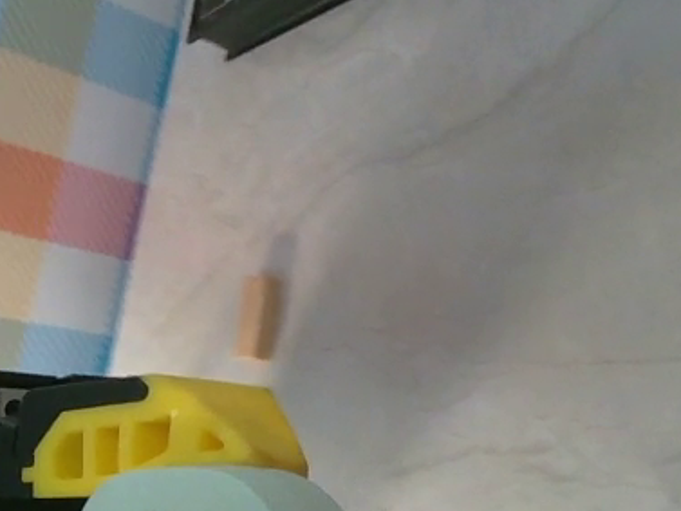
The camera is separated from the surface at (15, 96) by 70 cm.
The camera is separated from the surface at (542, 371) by 33 cm.
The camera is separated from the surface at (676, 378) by 29 cm.
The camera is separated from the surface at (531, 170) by 36 cm.
